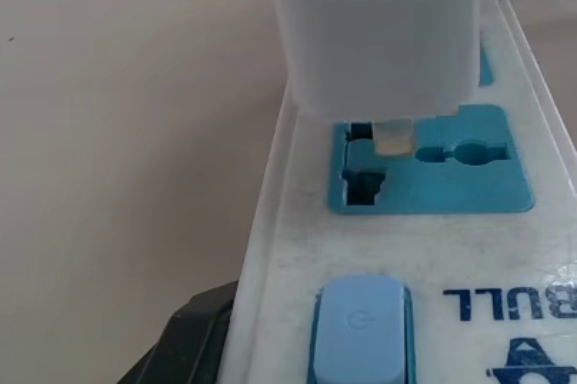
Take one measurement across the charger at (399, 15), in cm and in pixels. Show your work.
True size ≈ 2.5 cm
Endpoints: (277, 15), (479, 15)
Size in the image = 479 − 277 = 202 px
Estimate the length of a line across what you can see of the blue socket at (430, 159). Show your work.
True size ≈ 3.2 cm
Endpoints: (332, 161), (519, 158)
Size in the image = √((519 − 332)² + (161 − 158)²) = 187 px
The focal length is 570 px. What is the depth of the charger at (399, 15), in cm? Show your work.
Distance = focal length × true size ÷ size in the image = 570 × 2.5 ÷ 202 = 7.1 cm
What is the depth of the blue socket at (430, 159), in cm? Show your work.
Distance = focal length × true size ÷ size in the image = 570 × 3.2 ÷ 187 = 9.8 cm
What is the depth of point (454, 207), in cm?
8.7
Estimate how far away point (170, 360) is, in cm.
7.0
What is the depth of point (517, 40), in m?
0.13
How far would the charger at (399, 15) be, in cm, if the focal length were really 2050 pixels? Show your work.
Distance = focal length × true size ÷ size in the image = 2050 × 2.5 ÷ 202 = 25.4 cm
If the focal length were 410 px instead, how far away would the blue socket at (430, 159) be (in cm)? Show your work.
Distance = focal length × true size ÷ size in the image = 410 × 3.2 ÷ 187 = 7.0 cm
